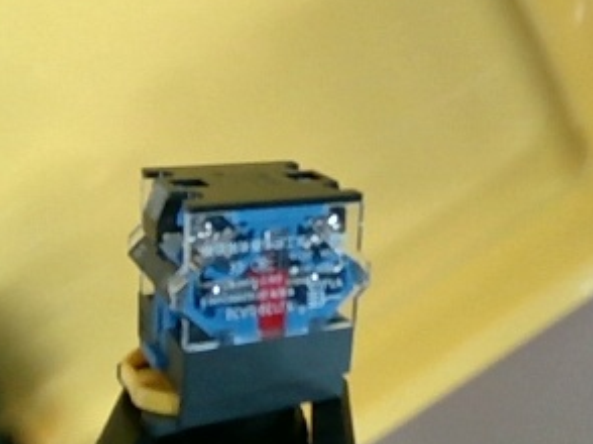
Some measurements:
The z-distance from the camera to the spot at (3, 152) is 236 millimeters.
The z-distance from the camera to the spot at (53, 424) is 291 millimeters.
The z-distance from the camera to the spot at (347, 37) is 245 millimeters.
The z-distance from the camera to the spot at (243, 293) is 134 millimeters.
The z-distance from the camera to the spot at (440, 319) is 294 millimeters.
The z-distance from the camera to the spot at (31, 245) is 254 millimeters.
